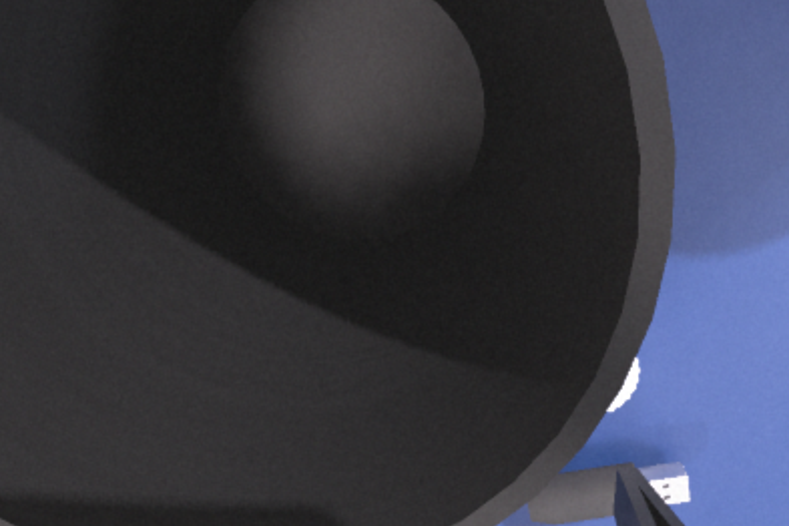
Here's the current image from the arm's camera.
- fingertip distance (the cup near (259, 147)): 8 cm
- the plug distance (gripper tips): 6 cm
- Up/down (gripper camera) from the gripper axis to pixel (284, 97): Up
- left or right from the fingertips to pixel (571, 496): Right
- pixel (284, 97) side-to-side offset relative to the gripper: 3 cm left
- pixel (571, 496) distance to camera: 17 cm
